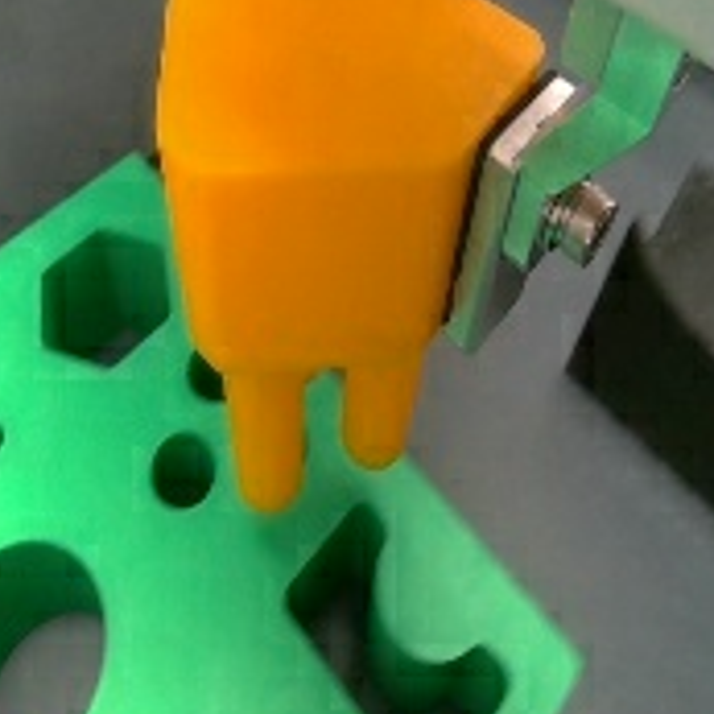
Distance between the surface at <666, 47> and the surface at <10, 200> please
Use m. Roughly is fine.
0.30 m

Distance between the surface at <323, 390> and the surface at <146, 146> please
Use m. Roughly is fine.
0.17 m

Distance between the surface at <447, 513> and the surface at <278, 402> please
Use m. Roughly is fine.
0.09 m

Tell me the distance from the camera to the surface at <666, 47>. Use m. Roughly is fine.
0.09 m

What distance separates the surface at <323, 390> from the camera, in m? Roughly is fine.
0.23 m

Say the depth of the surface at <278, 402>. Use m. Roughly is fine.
0.15 m

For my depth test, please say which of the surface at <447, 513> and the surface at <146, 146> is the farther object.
The surface at <146, 146>

